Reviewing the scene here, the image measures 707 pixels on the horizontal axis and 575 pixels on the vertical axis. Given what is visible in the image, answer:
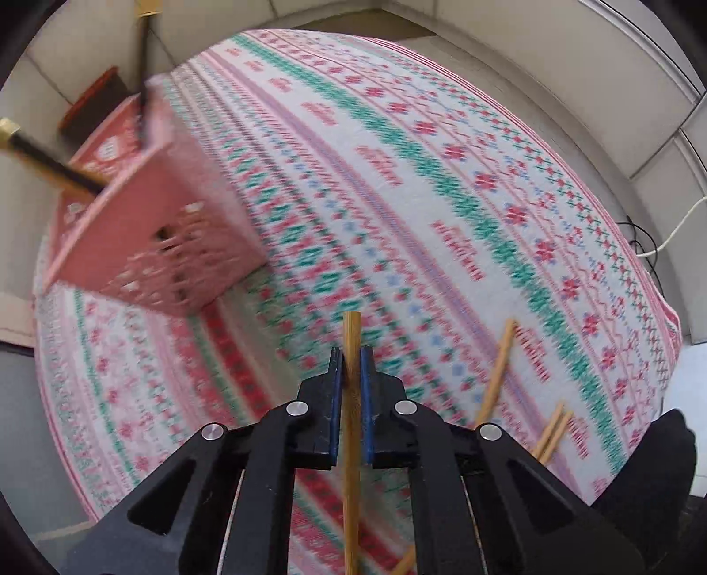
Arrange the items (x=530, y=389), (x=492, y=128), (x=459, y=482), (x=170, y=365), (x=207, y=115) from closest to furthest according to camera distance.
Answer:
1. (x=459, y=482)
2. (x=530, y=389)
3. (x=170, y=365)
4. (x=492, y=128)
5. (x=207, y=115)

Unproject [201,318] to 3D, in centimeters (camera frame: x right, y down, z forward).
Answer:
(-9.0, 1.7, 14.3)

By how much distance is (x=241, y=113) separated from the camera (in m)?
0.18

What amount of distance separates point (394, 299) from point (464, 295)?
0.04m

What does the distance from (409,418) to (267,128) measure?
0.21 meters

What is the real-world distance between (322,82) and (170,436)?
11.58 inches

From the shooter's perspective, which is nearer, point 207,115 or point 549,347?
point 549,347

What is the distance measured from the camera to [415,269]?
0.14 meters

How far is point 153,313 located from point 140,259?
10.0 cm

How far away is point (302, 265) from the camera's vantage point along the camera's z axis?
5.72 inches

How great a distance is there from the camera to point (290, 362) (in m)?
0.13

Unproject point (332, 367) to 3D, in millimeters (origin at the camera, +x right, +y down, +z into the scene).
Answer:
(-9, 33, 112)

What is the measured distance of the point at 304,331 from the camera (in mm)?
137

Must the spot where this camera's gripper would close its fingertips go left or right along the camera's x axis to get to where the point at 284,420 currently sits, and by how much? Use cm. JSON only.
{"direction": "left", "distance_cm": 2.1}

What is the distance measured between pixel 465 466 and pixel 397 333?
0.08 metres

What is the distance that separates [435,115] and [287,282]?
15.8 centimetres

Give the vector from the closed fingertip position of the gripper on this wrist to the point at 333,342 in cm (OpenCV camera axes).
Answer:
(-1.0, -0.8, 0.4)

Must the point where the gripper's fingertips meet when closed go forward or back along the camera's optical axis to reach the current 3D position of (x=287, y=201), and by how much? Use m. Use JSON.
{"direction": "forward", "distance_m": 0.026}

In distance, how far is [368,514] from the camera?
10.9cm

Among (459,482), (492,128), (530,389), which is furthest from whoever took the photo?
(492,128)

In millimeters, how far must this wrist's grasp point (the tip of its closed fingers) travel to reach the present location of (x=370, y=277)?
43

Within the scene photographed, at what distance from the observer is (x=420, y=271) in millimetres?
139

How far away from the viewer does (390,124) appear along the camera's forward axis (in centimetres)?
16.5

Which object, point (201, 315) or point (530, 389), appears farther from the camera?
point (201, 315)

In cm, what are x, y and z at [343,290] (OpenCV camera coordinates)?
(-0.5, 0.1, 14.0)

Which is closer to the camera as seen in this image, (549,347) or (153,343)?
(549,347)

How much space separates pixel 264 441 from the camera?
64mm
